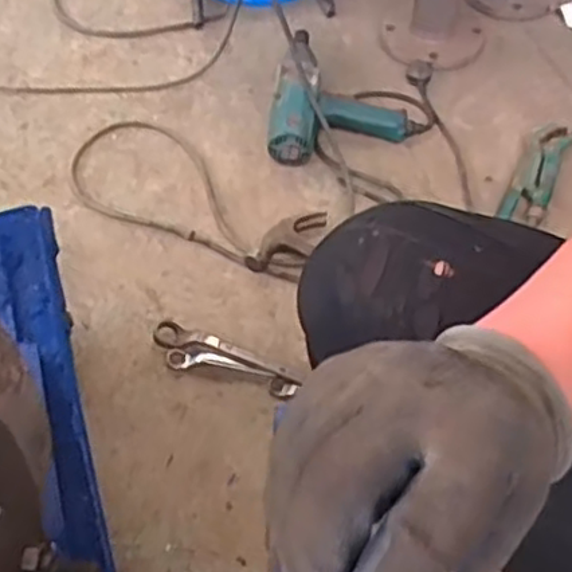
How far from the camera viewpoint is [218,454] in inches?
37.31

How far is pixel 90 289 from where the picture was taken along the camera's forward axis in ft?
3.551

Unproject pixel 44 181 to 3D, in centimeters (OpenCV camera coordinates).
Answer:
(-35.7, -15.4, 119.1)

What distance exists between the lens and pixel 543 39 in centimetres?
136.6

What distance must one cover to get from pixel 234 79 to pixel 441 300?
914 millimetres

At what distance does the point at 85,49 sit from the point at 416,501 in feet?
4.163

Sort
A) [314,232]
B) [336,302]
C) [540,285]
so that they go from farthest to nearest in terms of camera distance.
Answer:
[314,232] → [336,302] → [540,285]

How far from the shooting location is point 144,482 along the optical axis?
0.932 metres

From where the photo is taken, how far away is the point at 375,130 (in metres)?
1.220

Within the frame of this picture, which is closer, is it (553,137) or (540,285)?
(540,285)

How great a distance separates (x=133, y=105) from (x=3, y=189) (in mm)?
246

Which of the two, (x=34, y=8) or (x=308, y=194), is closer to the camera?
(x=308, y=194)

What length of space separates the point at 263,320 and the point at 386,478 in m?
0.777

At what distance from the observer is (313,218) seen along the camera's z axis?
1115 millimetres

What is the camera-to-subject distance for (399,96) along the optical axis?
1.287 meters

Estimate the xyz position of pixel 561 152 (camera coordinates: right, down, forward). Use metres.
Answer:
(0.406, -0.197, 1.199)

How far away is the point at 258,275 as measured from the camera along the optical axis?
42.59 inches

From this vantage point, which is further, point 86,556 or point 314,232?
point 314,232

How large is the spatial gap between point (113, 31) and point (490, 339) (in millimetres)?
1202

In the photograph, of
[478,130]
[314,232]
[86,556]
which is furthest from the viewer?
[478,130]

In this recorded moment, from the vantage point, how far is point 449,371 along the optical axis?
0.279 meters

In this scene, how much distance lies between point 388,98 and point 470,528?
1095 millimetres

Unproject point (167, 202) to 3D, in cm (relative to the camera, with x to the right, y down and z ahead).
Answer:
(-17.2, -12.1, 116.6)
